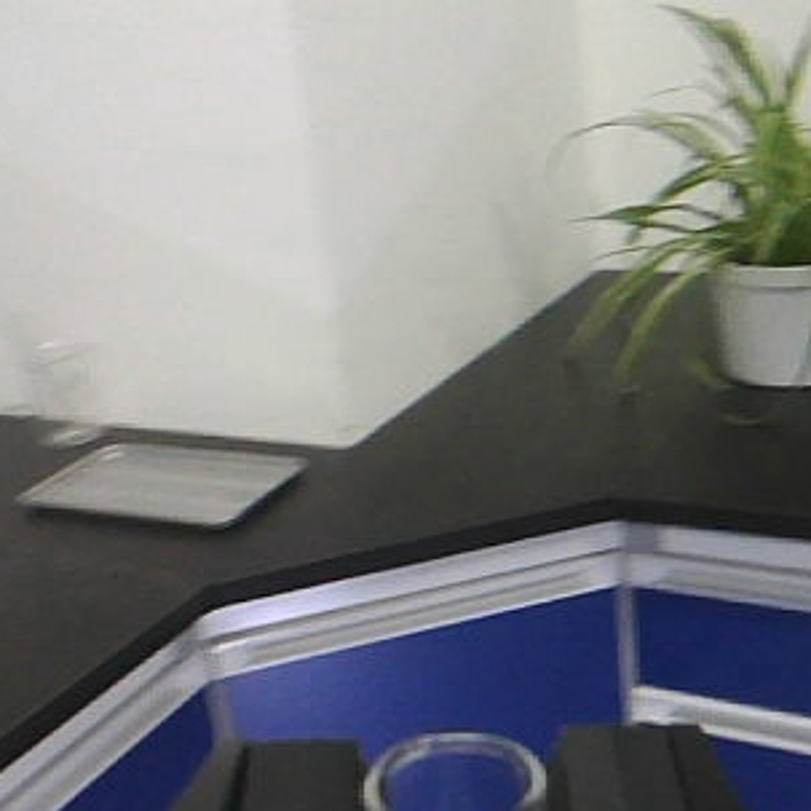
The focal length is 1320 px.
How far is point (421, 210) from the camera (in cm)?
135.8
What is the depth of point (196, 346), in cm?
131.2
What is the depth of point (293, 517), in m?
1.14
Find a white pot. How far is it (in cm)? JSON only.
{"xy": [793, 330], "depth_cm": 127.9}
